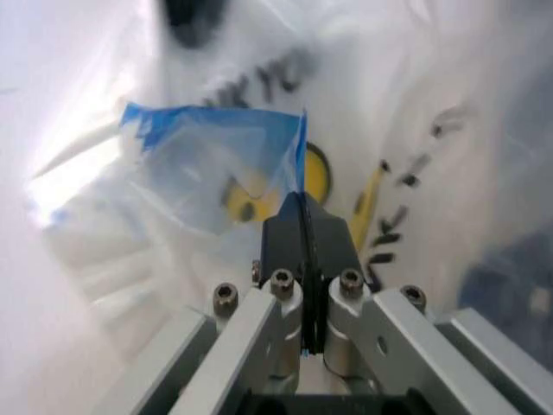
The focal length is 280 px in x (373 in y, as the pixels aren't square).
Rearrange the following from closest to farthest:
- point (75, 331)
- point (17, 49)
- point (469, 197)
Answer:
point (17, 49)
point (75, 331)
point (469, 197)

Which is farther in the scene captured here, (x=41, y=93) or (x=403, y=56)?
(x=403, y=56)

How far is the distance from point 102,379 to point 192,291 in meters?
0.09

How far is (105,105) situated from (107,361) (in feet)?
0.49

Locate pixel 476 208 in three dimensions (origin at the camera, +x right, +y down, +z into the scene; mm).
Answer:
(223, 0, 306)

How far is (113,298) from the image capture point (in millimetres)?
195

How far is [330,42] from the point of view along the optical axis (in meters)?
0.25

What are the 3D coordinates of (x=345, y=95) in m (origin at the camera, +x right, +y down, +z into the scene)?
(0.071, -0.086, 0.282)

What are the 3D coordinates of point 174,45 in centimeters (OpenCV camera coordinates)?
(-7.1, -8.7, 19.8)

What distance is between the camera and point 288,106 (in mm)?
249

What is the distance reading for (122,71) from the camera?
187mm

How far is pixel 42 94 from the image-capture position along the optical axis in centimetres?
17.2

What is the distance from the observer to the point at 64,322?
20.0cm

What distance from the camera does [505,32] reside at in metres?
0.27

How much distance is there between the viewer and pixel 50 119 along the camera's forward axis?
6.93 inches

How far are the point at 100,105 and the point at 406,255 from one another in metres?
0.31

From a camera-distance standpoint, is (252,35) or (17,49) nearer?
(17,49)

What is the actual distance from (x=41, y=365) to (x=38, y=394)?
1.7cm

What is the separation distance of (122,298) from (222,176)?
9.9 cm

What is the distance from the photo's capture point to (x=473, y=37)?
0.28 metres

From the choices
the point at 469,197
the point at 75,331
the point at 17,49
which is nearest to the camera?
the point at 17,49

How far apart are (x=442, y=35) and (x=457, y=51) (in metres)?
0.02

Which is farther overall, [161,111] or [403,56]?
[403,56]
